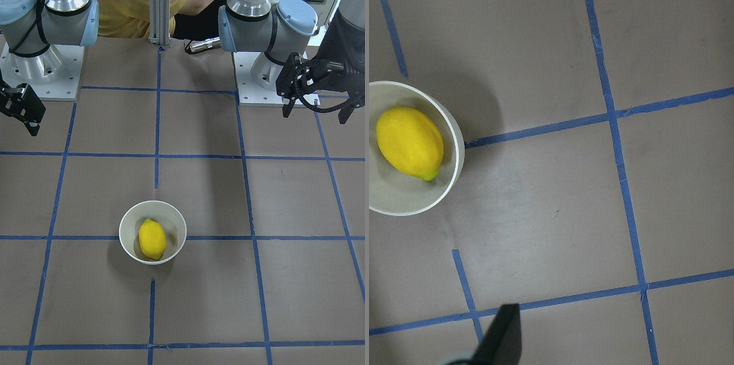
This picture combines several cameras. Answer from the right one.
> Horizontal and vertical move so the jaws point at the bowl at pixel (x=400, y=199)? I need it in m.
left 0.254, then up 0.007
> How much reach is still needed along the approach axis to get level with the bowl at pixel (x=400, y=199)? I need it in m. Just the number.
0.270
